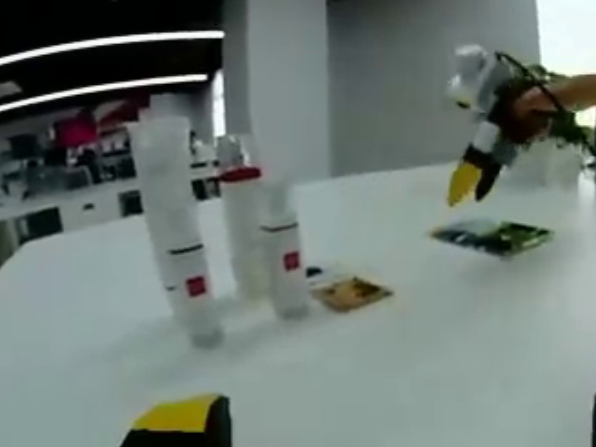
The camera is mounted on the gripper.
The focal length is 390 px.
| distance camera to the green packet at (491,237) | 47 cm |
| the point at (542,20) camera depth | 196 cm |
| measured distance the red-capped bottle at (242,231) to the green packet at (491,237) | 32 cm |
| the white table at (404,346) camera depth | 27 cm |
